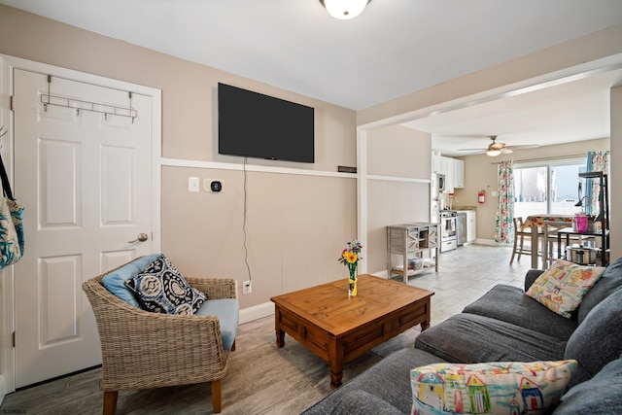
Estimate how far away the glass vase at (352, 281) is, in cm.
222.7
